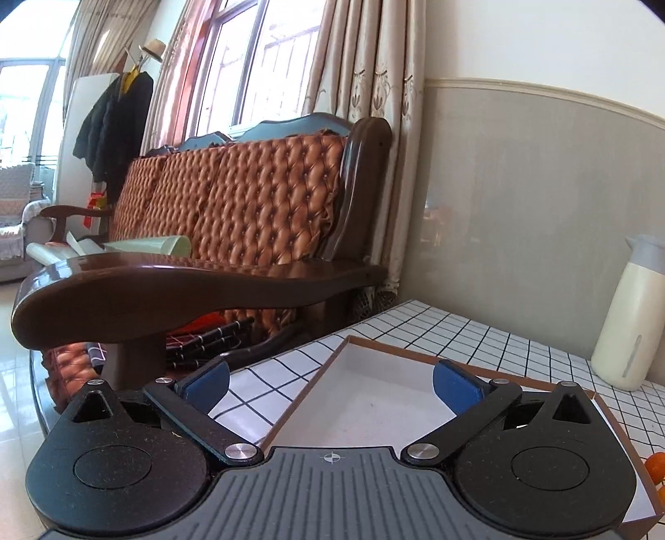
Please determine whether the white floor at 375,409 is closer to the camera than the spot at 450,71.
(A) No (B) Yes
B
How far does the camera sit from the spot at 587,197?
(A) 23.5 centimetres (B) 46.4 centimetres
B
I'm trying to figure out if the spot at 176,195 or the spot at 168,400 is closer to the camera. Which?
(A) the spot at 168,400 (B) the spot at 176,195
A
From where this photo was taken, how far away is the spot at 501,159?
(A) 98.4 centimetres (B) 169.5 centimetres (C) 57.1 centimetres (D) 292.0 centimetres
C
